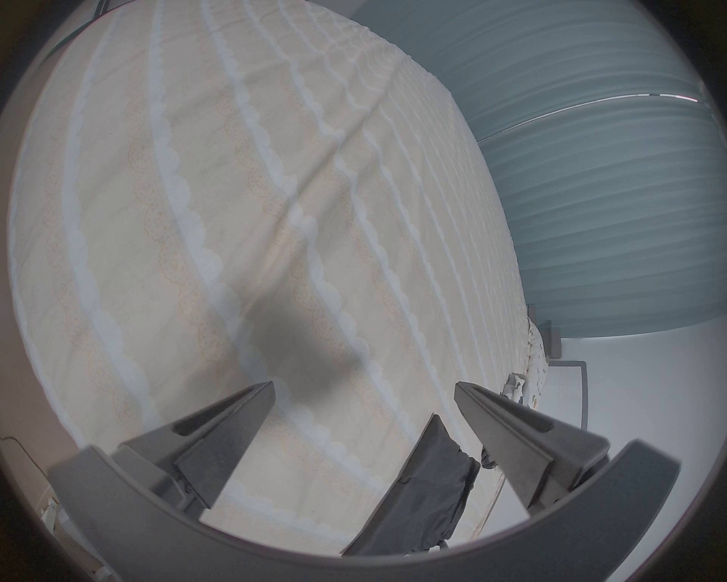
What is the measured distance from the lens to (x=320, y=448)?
134 mm

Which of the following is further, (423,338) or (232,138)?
(423,338)

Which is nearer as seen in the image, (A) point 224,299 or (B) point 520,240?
(A) point 224,299

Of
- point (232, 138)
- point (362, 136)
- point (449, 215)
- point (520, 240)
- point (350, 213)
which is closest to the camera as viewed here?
point (232, 138)

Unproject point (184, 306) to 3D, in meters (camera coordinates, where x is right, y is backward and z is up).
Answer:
(-0.102, -0.088, -0.009)

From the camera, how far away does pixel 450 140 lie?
0.450m

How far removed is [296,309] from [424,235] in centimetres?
20.8

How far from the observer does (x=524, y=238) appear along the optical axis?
1.131 meters

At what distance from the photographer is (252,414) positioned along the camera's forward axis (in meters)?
0.067

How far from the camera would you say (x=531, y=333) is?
1027 mm

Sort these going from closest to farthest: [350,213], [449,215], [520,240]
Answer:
[350,213]
[449,215]
[520,240]

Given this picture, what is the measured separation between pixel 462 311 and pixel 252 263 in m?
0.333

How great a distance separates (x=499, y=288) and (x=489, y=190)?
476mm

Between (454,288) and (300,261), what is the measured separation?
0.862 feet

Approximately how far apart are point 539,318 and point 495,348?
1422 millimetres

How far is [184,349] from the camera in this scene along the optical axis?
0.085 meters

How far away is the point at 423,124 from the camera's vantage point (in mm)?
340

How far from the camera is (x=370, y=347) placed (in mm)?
182

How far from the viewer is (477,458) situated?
0.379 m

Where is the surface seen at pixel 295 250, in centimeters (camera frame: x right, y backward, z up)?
(-5.0, -13.8, 3.0)

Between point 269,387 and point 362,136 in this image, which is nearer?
point 269,387

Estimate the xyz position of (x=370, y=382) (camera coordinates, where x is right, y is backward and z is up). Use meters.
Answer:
(0.007, -0.177, -0.087)

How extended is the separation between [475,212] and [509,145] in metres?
1.050
